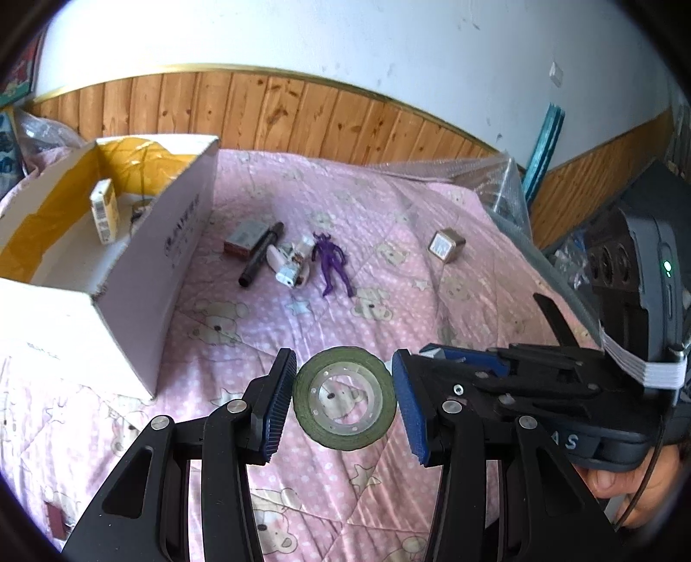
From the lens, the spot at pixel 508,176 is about 822 millimetres away.
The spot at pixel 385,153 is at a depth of 719 millimetres.
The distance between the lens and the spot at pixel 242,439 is 67 millimetres.
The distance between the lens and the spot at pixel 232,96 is 487 millimetres.
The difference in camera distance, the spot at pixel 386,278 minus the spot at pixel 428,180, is -418 millimetres.
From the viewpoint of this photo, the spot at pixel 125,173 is 283 millimetres away.
